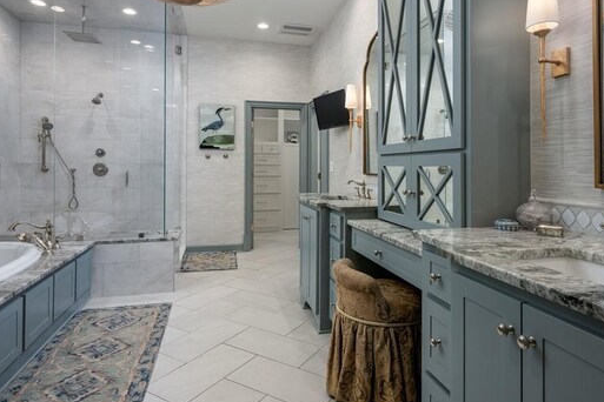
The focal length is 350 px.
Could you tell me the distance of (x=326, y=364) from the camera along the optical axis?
2252 millimetres

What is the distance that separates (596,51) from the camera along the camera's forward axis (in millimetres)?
1308

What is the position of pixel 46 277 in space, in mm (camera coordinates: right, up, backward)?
(-1822, -544, -2595)

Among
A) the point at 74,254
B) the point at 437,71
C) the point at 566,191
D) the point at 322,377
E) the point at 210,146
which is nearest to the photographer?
the point at 566,191

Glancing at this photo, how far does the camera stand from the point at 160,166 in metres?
4.31

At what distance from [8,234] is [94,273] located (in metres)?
1.42

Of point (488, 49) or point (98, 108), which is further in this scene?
point (98, 108)

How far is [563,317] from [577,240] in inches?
26.7

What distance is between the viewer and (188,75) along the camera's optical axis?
523 centimetres

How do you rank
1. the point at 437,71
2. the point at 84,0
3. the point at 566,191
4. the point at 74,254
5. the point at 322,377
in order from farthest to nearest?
the point at 84,0 > the point at 74,254 > the point at 322,377 > the point at 437,71 > the point at 566,191

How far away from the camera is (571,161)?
4.81 feet

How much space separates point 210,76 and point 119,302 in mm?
3412

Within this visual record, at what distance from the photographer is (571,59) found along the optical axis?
4.71 feet

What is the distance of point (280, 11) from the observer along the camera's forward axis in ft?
14.1

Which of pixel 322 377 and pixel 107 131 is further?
pixel 107 131

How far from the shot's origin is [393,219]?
2.28 m

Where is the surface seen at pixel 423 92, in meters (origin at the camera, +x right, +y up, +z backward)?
(0.68, 0.61, -1.92)

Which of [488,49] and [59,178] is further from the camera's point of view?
[59,178]

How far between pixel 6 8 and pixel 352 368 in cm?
526

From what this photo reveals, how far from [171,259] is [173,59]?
2.76m

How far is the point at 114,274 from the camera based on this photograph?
3588mm

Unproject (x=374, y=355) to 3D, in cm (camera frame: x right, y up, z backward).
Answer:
(37, -78, -183)

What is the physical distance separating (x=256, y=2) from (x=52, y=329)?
3.82 metres
